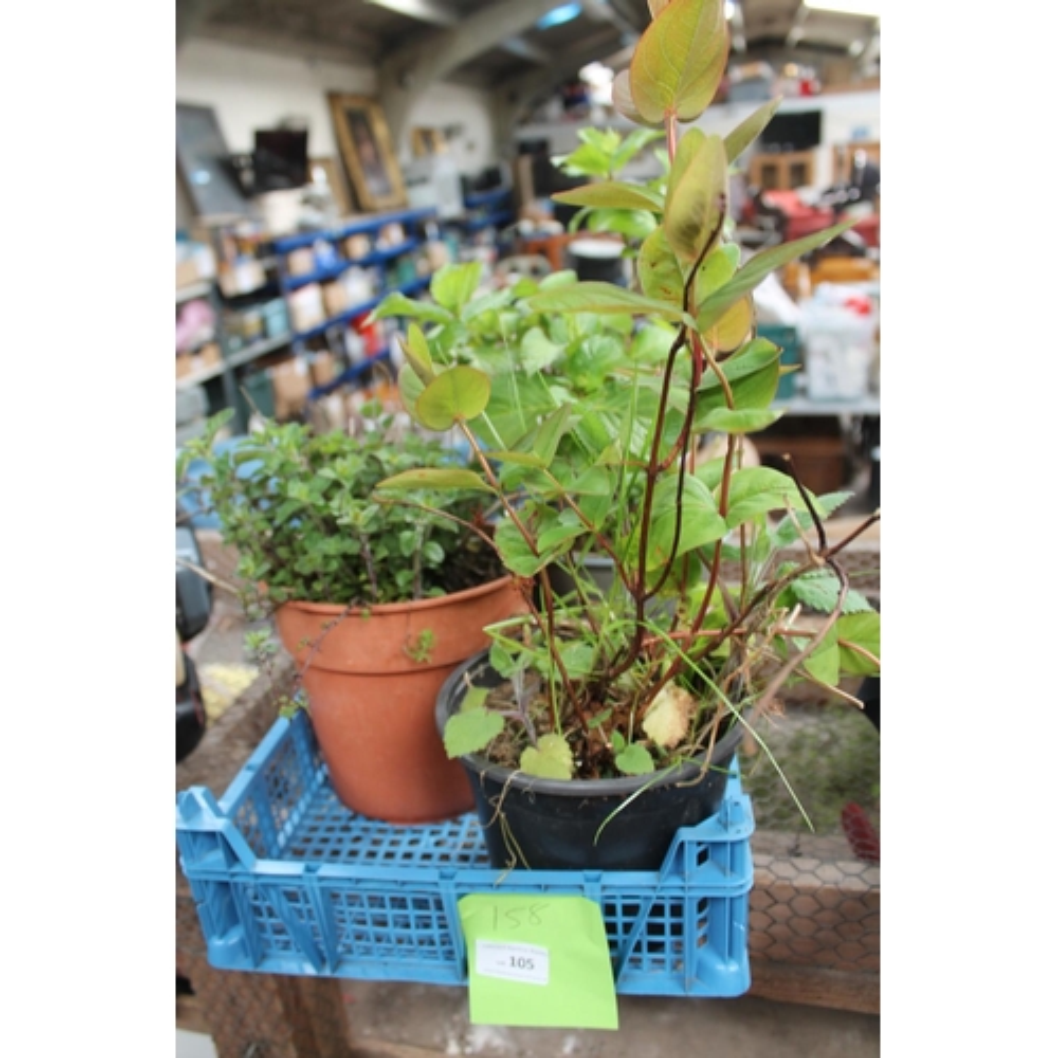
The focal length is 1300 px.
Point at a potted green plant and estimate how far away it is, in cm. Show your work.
Location: (360, 595)
Edge pixels: (293, 426), (449, 815)
Span in pixels = sqrt((449 - 293)^2 + (815 - 426)^2) = 419 px
Physical span ≈ 32.0 cm
Depth = focal length * physical span / span in pixels = 1300 * 32.0 / 419 = 99.3 cm
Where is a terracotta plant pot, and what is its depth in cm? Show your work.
Location: (390, 695)
Edge pixels: (377, 817), (400, 604)
Span in pixels = sqrt((400 - 377)^2 + (817 - 604)^2) = 214 px
Physical span ≈ 16.4 cm
Depth = focal length * physical span / span in pixels = 1300 * 16.4 / 214 = 99.6 cm
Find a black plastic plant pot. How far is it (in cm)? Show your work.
Location: (585, 803)
Edge pixels: (470, 779), (714, 813)
Span in pixels = sqrt((714 - 470)^2 + (813 - 779)^2) = 246 px
Physical span ≈ 16.2 cm
Depth = focal length * physical span / span in pixels = 1300 * 16.2 / 246 = 85.6 cm
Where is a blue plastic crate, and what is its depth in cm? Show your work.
Location: (422, 874)
Edge pixels: (180, 858), (748, 917)
Span in pixels = sqrt((748 - 180)^2 + (917 - 858)^2) = 571 px
Physical span ≈ 39.5 cm
Depth = focal length * physical span / span in pixels = 1300 * 39.5 / 571 = 89.9 cm
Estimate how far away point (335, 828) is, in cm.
104.4
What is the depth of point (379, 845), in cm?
100.9
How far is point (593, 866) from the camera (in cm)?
87.4
